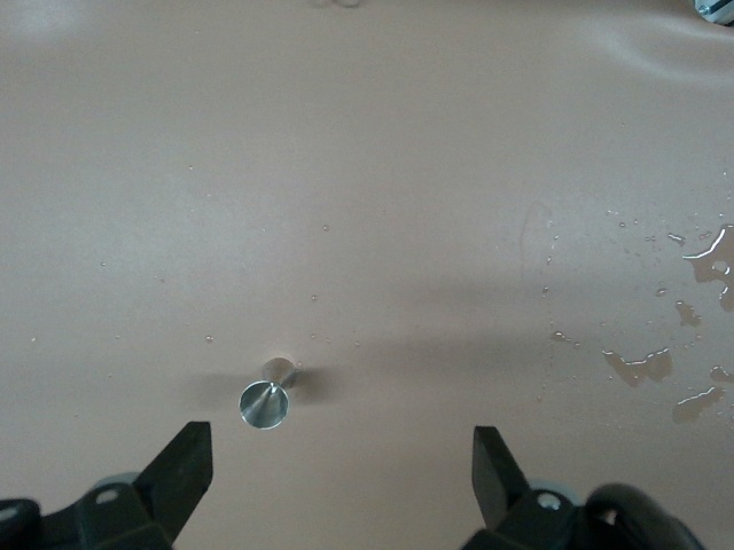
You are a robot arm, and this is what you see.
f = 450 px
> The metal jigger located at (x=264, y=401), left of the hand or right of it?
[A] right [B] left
[B] left
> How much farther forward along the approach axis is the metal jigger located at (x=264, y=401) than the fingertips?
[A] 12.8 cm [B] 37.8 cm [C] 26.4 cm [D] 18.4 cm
[C] 26.4 cm
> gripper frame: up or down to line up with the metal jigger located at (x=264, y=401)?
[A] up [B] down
[B] down
